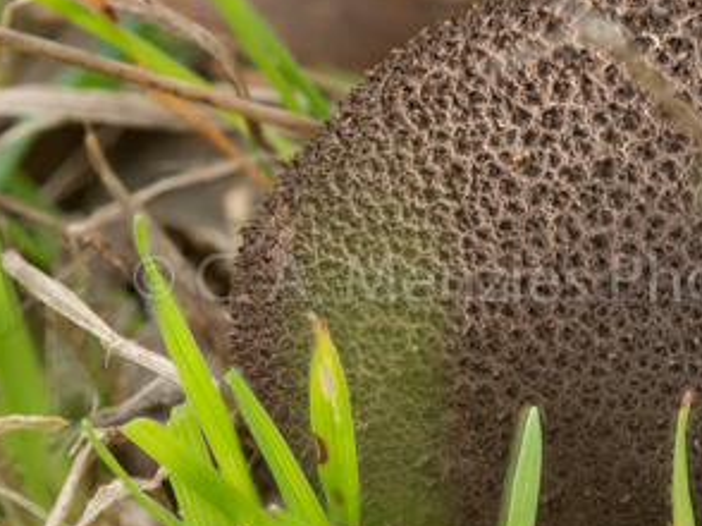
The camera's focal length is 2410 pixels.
<question>What distance is there between the dried twig near (84,316) and the brown mushroom near (636,280), in cm? Answer in JSON.</question>
<answer>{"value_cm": 4.2}</answer>
<question>Need depth of the dried twig near (84,316) from the camera. Report lengths in cm. Answer in JSON.</question>
<answer>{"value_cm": 15.8}</answer>
<question>what is distance of the brown mushroom near (636,280) to the camera
Report lengths in cm. Answer in JSON.</question>
<answer>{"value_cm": 13.6}</answer>
<question>What's the distance from my viewpoint to point (471,441), in cm? Answer in JSON.</question>
<answer>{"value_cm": 13.9}</answer>
<question>What distance separates point (557,374) from point (223,522), in cm? Answer in JSON.</question>
<answer>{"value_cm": 2.0}</answer>
